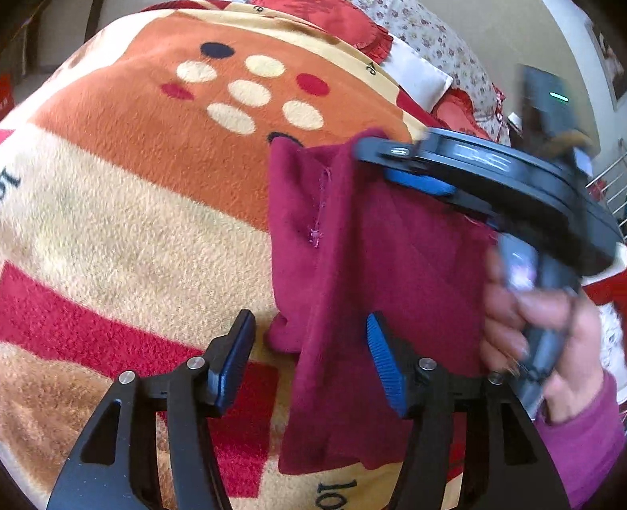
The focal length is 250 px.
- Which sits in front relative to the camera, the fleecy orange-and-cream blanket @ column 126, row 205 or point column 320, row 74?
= fleecy orange-and-cream blanket @ column 126, row 205
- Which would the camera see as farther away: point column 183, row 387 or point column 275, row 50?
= point column 275, row 50
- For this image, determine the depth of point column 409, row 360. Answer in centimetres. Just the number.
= 7.8
